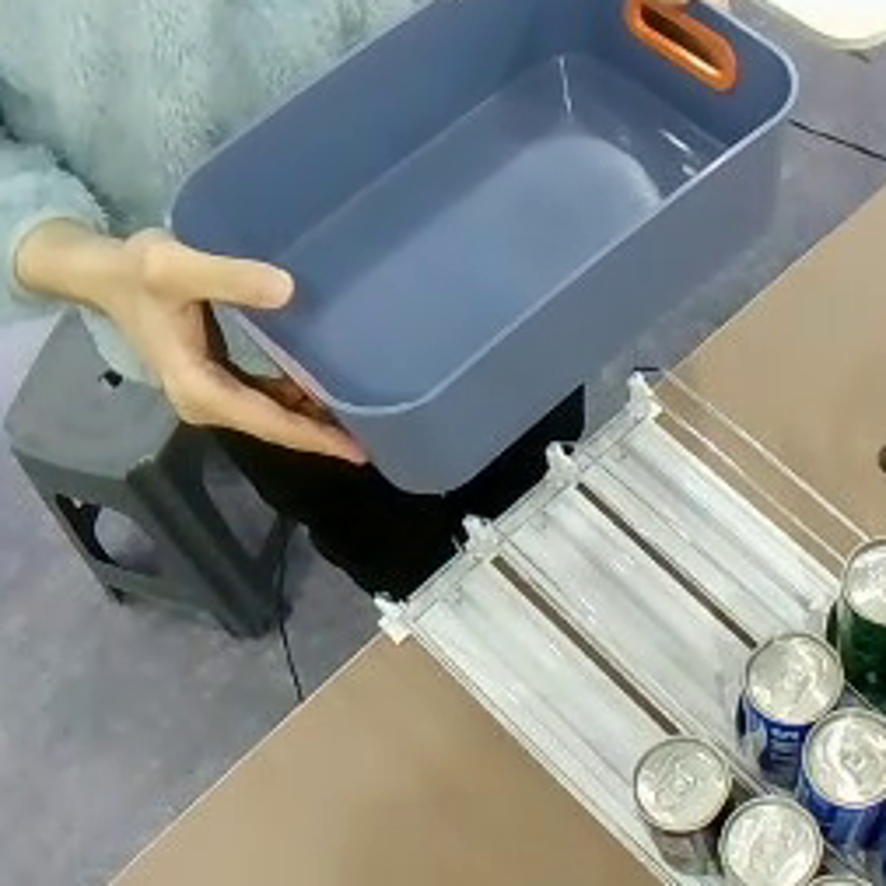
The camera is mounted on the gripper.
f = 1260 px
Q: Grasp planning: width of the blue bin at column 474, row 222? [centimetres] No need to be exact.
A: 30 cm
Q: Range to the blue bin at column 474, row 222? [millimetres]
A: 678 mm
